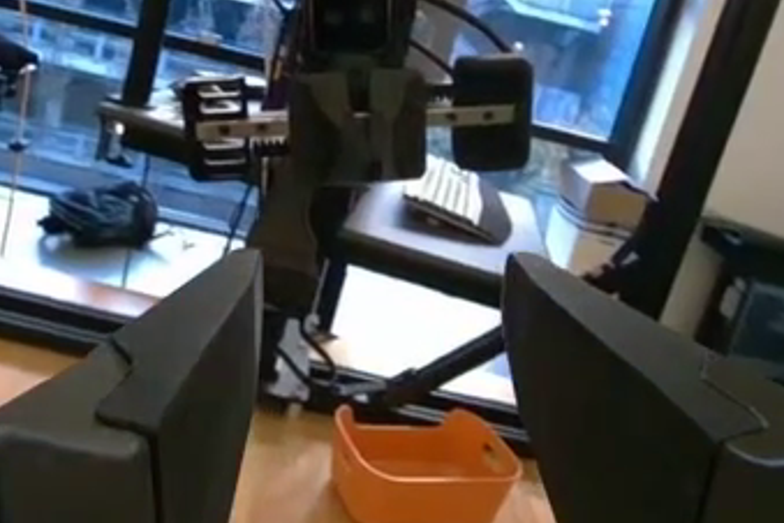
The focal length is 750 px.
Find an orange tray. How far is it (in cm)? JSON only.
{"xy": [415, 498], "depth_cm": 59.7}
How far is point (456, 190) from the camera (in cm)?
142.9
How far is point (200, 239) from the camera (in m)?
3.48
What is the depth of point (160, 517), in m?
0.06
